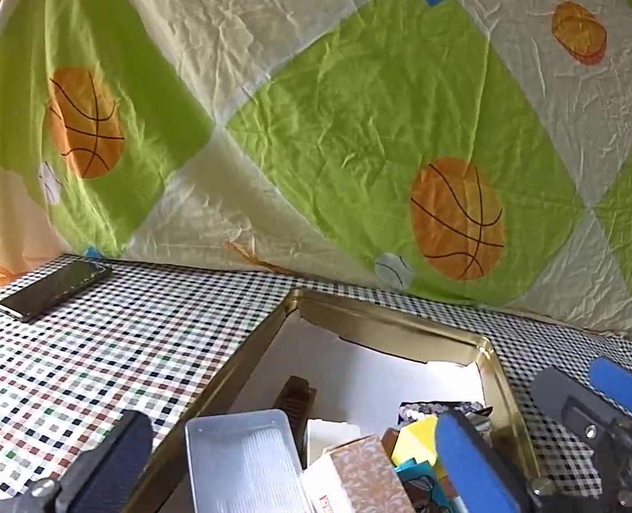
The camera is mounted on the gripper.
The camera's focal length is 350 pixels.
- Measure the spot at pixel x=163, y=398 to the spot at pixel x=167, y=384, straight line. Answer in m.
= 0.016
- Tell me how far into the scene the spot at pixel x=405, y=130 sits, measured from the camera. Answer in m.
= 0.393
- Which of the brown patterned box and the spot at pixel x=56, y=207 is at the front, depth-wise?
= brown patterned box
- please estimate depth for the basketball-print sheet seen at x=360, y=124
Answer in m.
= 0.391
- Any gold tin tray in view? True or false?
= true
